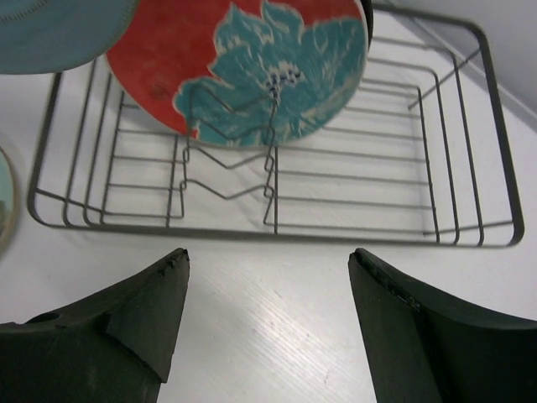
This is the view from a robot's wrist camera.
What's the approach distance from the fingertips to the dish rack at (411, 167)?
227 millimetres
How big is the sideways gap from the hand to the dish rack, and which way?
Right by 179 millimetres
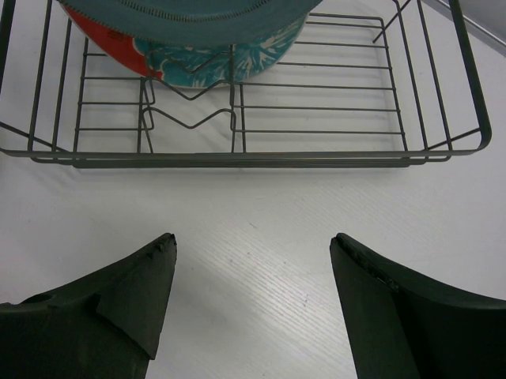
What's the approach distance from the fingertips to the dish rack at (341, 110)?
245 millimetres
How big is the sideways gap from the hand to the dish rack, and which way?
Right by 108 millimetres
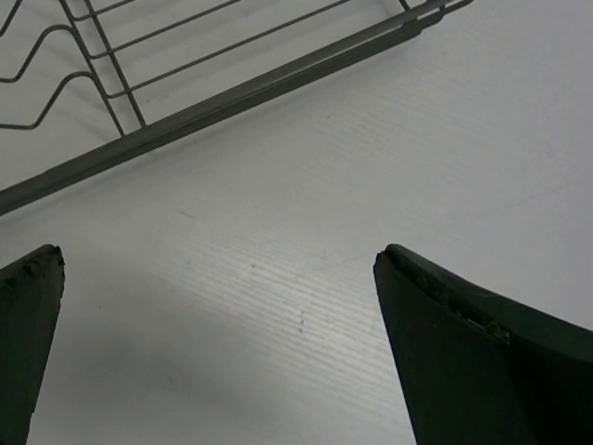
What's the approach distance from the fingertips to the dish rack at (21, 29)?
230 millimetres
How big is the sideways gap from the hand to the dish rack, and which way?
Left by 135 millimetres
